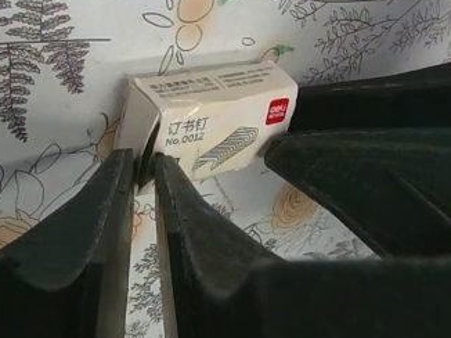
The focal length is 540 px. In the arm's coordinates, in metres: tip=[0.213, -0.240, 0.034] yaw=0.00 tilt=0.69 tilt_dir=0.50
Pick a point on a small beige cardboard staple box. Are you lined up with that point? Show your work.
Small beige cardboard staple box: pixel (212, 119)
Going straight down, the gripper lands at: (141, 161)
Offset right in the image ≈ 0.021 m
Offset up in the image ≈ 0.009 m
Image right, in the arm's axes = (cos(yaw), sin(yaw)) = (cos(0.00), sin(0.00)) = (1.000, 0.000)
Image up, in the arm's axes = (-sin(yaw), cos(yaw)) = (0.000, 1.000)
Move = offset right × image right + offset up × image up = 0.021 × (1.000, 0.000) + 0.009 × (0.000, 1.000) = (0.021, 0.009) m
Goal = tip + move = (0.213, -0.240) + (0.021, 0.009) = (0.234, -0.231) m
Length of the move = √(0.021² + 0.009²) = 0.023 m
Lined up (within 0.02 m)? 0.023 ≥ 0.02, so no
